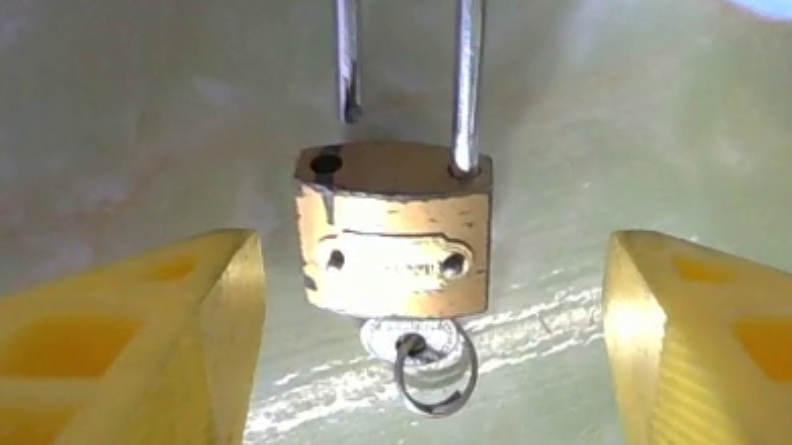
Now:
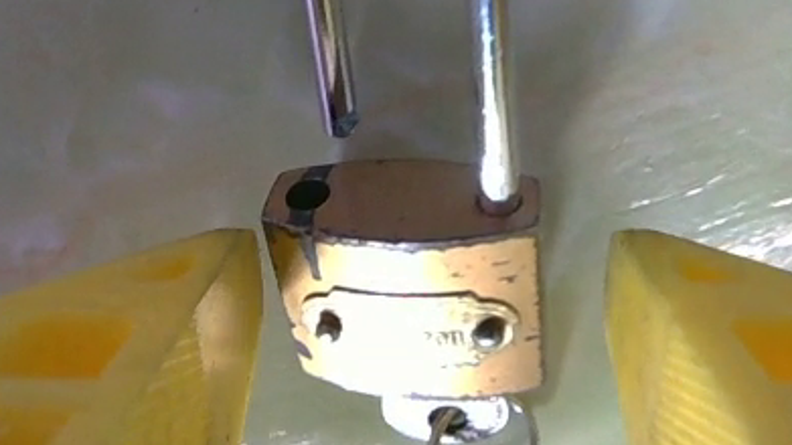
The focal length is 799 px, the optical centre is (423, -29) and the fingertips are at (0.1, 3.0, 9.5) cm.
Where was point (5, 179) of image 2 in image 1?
[87, 144]
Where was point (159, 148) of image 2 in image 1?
[206, 128]
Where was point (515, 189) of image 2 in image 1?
[477, 161]
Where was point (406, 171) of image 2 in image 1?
[397, 148]
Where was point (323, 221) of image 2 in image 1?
[339, 180]
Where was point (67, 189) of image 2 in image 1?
[134, 154]
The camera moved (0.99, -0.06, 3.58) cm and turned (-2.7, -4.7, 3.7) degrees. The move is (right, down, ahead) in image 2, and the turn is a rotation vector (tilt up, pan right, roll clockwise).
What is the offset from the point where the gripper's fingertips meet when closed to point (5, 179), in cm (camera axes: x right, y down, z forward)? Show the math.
In image 1: (87, 144)
Lens distortion: small
With the camera's turn undone = (87, 144) rotated by (2.7, 4.7, -3.7) degrees = (174, 119)
Disparity in x = 174 - 5 = 169 px
Pixels from centre = 174 - 423 = -249 px
Depth = (focal length * move right - pixels from centre * move ahead) / disparity = (799 * 0.99 - (-249) * 3.58) / 169 = (791.01 - (-891.42)) / 169 = 1682.43 / 169 = 10.0 cm
Right of the camera = (x - centre x) * depth / focal length = (5 - 423) * 10.0 / 799 = -5.2 cm
Down from the camera = (y - centre y) * depth / focal length = (179 - (-29)) * 10.0 / 799 = 2.6 cm
From the fingertips = (right, down, depth) - fingertips = (-5.2, 2.6, 10.0) - (0.1, 3.0, 9.5) = (-5.3, -0.4, 0.5) cm
If I closed now, would that point be between the fingertips? no
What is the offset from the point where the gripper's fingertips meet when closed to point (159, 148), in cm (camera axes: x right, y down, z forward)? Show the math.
In image 1: (206, 128)
Lens distortion: small
With the camera's turn undone = (206, 128) rotated by (2.7, 4.7, -3.7) degrees = (285, 98)
Disparity in x = 285 - 159 = 126 px
Pixels from centre = 285 - 423 = -138 px
Depth = (focal length * move right - pixels from centre * move ahead) / disparity = (799 * 0.99 - (-138) * 3.58) / 126 = (791.01 - (-494.04)) / 126 = 1285.05 / 126 = 10.2 cm
Right of the camera = (x - centre x) * depth / focal length = (159 - 423) * 10.2 / 799 = -3.4 cm
Down from the camera = (y - centre y) * depth / focal length = (148 - (-29)) * 10.2 / 799 = 2.3 cm
From the fingertips = (right, down, depth) - fingertips = (-3.4, 2.3, 10.2) - (0.1, 3.0, 9.5) = (-3.5, -0.7, 0.7) cm
If I closed now, would that point be between the fingertips? maybe
